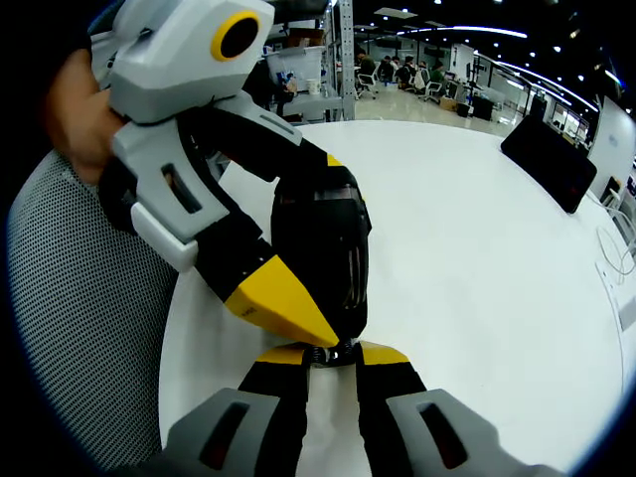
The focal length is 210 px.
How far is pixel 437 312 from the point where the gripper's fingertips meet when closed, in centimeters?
7.8

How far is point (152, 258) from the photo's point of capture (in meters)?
0.162

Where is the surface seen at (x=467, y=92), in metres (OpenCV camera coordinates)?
(3.145, -3.359, 2.963)

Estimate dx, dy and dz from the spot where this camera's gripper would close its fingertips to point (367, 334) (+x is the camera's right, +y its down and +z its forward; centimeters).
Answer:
(2.3, -0.2, 0.3)

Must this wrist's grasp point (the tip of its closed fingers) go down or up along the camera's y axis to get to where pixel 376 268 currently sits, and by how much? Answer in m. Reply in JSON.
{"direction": "up", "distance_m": 0.043}

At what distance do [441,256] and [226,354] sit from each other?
187mm

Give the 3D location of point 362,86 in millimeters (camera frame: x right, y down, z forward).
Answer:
(763, -3301, 3494)

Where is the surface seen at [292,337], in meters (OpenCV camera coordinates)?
(-0.014, 0.038, 0.080)

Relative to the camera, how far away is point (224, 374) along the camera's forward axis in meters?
0.112

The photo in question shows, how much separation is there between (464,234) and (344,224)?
161 mm

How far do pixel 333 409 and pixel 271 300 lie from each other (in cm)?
8.8

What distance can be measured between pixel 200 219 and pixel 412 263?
15.2 centimetres

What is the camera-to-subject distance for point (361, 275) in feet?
0.288

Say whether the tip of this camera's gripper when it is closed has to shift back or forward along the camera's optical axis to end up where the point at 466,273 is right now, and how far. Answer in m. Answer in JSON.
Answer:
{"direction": "forward", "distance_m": 0.024}

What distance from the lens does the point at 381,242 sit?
0.178 metres

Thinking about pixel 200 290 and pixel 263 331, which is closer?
pixel 263 331

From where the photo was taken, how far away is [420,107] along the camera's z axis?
3.204 metres

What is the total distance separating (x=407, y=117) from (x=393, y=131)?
3.161 m

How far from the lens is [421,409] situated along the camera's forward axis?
4.6cm

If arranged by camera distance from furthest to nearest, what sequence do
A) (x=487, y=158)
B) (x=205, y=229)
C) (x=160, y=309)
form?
(x=487, y=158)
(x=160, y=309)
(x=205, y=229)

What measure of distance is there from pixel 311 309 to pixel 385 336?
75 mm

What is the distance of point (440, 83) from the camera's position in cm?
328.2

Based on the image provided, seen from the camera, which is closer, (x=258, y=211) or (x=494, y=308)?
(x=494, y=308)

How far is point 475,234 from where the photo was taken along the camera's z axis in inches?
6.92

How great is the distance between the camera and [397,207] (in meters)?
0.207

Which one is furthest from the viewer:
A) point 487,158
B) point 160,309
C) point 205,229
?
point 487,158
